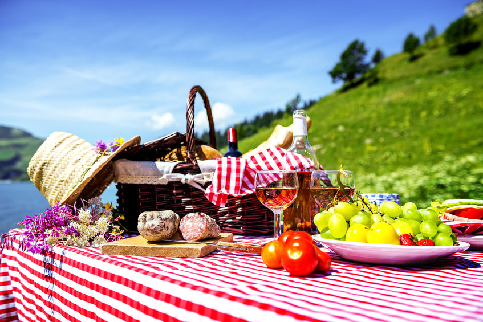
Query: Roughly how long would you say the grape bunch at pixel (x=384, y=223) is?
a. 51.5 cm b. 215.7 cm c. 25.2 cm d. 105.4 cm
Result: c
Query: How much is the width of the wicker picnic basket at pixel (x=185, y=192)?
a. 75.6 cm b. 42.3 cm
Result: b
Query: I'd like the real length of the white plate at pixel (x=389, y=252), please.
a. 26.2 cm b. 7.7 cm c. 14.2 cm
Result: a
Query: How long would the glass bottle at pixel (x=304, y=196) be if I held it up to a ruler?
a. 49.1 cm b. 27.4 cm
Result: b
